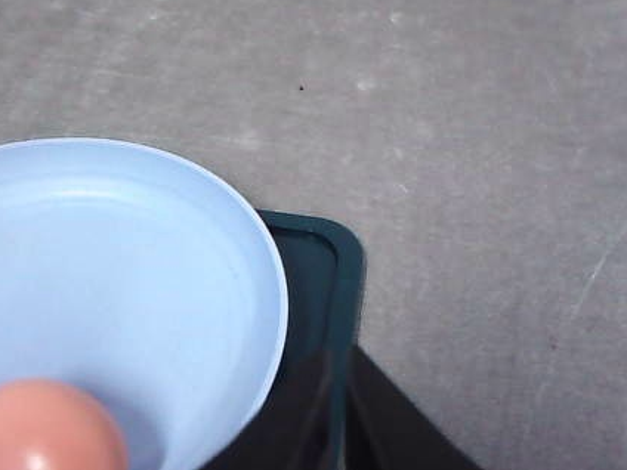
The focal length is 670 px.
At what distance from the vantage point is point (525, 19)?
1.553 feet

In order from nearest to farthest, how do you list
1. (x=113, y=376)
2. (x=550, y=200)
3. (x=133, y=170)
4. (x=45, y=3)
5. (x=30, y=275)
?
(x=113, y=376) < (x=30, y=275) < (x=133, y=170) < (x=550, y=200) < (x=45, y=3)

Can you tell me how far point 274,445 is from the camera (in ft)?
0.285

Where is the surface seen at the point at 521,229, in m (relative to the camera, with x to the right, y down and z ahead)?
(0.108, -0.003, 0.343)

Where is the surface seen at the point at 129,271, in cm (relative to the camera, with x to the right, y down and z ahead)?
(-8.3, 1.6, 30.5)

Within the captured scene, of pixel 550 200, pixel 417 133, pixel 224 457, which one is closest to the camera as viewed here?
pixel 224 457

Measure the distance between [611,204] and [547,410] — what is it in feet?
0.444

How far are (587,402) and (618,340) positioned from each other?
0.124ft

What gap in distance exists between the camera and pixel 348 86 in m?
0.413

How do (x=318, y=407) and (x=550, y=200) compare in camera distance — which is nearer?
(x=318, y=407)

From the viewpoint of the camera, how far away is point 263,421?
94 millimetres

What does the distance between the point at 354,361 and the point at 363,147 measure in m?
0.270

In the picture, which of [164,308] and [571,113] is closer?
[164,308]

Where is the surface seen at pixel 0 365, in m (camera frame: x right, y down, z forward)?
(-0.125, 0.052, 0.275)

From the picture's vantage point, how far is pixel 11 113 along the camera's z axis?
382mm

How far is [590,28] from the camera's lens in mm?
471

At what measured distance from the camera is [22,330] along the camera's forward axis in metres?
0.285

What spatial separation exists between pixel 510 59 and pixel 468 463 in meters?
0.404

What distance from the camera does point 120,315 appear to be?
0.957ft

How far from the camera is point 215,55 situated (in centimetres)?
42.7

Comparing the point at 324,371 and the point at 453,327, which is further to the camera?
the point at 453,327

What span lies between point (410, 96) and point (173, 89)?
0.473 feet

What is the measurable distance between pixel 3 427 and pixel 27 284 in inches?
3.79
